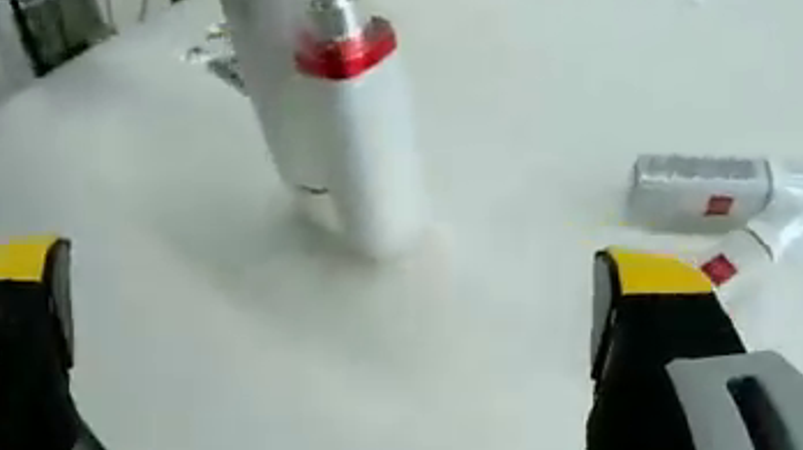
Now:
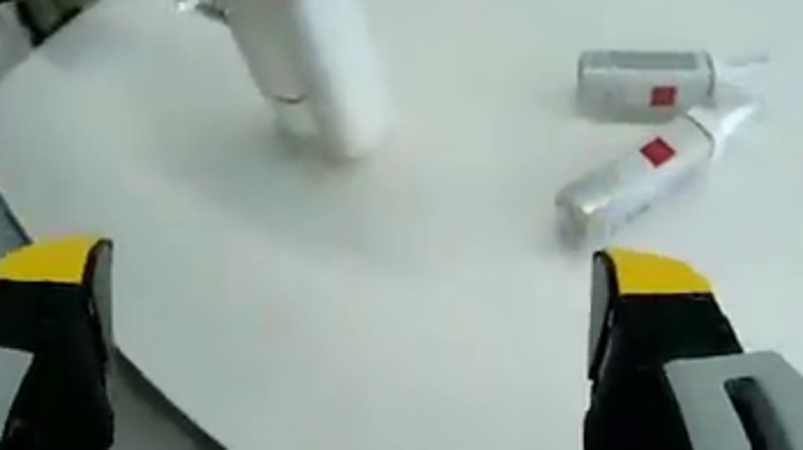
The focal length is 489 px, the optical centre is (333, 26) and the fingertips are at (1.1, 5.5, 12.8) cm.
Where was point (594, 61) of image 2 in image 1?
[650, 166]
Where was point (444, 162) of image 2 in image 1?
[483, 272]
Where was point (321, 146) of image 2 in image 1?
[347, 243]
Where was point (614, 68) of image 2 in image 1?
[675, 175]
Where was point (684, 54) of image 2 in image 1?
[742, 161]
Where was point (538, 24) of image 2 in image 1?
[584, 119]
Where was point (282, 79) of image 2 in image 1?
[307, 165]
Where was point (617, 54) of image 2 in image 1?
[676, 160]
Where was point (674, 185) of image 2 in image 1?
[730, 304]
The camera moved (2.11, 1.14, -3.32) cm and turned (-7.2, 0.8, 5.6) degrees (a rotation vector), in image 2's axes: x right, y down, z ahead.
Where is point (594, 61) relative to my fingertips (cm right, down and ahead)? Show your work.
In image 1: (650, 166)
Lens distortion: too large to triangulate
Estimated depth ≈ 26.1 cm
Right of the camera ≈ 15.5 cm
Down from the camera ≈ 2.1 cm
From the fingertips = (right, down, depth) - fingertips = (15.5, 2.1, 26.1) - (1.1, 5.5, 12.8) = (14.4, -3.4, 13.3) cm
Is that point where the fingertips would close? no
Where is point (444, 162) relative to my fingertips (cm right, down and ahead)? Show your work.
In image 1: (483, 272)
Lens distortion: too large to triangulate
Estimated depth ≈ 26.9 cm
Right of the camera ≈ 6.4 cm
Down from the camera ≈ 7.8 cm
From the fingertips = (right, down, depth) - fingertips = (6.4, 7.8, 26.9) - (1.1, 5.5, 12.8) = (5.3, 2.3, 14.1) cm
Is that point where the fingertips would close? no
